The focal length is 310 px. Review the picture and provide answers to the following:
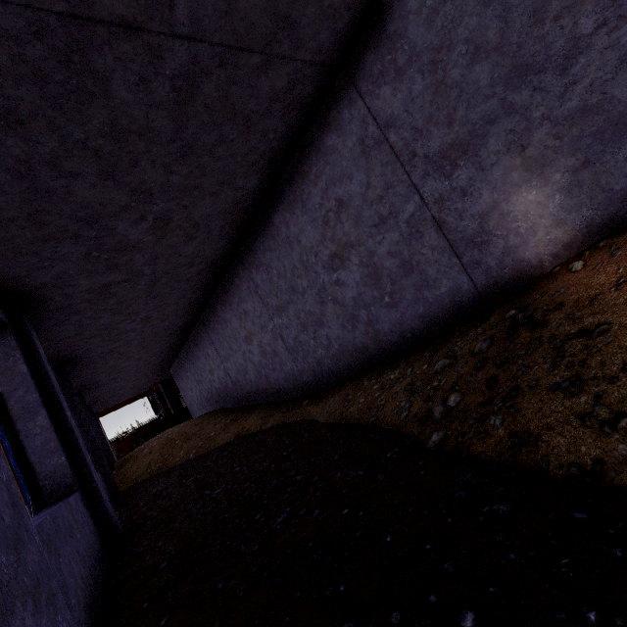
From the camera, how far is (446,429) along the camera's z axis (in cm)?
215

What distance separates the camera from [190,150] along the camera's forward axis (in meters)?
3.43

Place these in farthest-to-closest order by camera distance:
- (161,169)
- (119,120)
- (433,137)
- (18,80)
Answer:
(161,169) > (433,137) > (119,120) > (18,80)

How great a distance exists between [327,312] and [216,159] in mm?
2640

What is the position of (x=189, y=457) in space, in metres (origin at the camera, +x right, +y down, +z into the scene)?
(-3.17, 3.68, 8.03)

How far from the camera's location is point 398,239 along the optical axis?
3.65 m

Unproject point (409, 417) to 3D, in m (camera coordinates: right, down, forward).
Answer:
(0.83, 0.90, 2.71)

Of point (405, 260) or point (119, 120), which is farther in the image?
point (405, 260)

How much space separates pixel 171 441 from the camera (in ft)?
32.5

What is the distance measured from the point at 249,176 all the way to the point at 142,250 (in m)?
1.98

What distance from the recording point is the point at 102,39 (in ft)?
7.04

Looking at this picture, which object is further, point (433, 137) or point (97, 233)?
point (97, 233)

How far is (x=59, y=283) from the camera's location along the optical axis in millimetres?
4488

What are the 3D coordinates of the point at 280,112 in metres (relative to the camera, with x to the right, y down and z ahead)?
(-0.37, -2.29, 3.57)

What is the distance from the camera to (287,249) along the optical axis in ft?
17.4

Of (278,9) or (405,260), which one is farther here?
(405,260)

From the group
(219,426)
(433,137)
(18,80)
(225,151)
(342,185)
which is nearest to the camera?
(18,80)

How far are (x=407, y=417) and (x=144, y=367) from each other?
1253cm

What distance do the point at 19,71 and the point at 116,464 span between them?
480 inches

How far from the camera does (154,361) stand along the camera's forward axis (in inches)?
493

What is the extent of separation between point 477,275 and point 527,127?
127 centimetres

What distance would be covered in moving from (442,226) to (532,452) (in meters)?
2.32

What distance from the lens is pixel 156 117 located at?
2.87 meters
